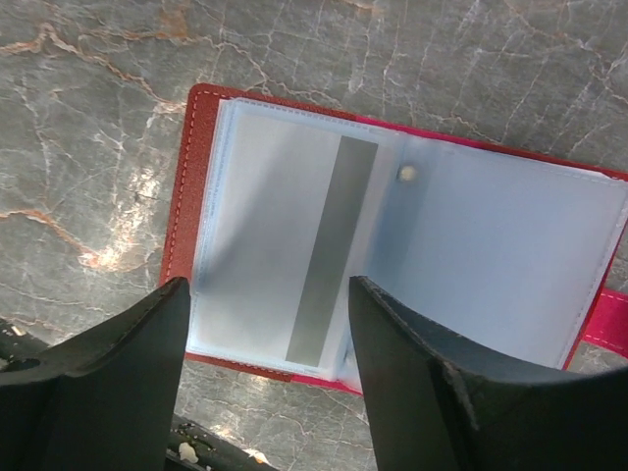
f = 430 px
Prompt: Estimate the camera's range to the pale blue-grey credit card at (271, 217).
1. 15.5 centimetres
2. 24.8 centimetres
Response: 1.

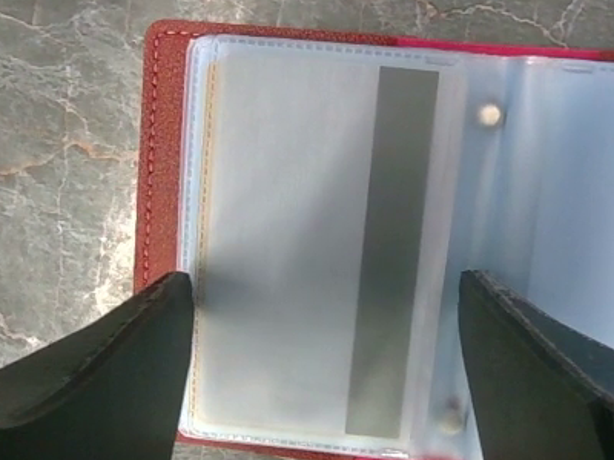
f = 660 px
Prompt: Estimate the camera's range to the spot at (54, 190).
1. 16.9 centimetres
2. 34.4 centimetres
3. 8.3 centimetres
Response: 1.

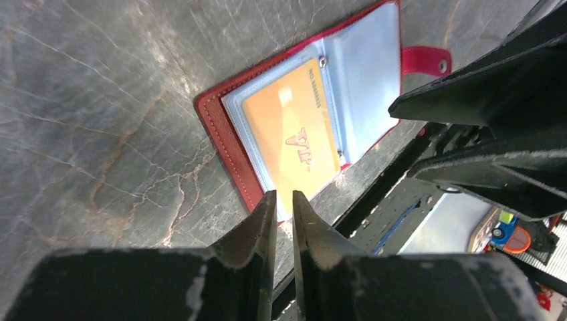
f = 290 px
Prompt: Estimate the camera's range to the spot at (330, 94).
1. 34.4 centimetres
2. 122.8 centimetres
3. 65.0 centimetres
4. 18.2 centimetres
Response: 4.

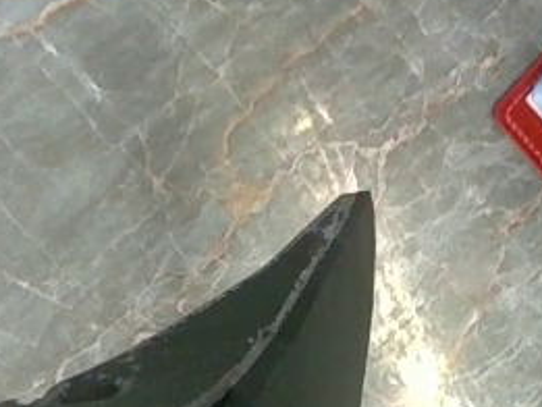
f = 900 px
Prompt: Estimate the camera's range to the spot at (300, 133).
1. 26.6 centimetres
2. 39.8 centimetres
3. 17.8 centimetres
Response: 1.

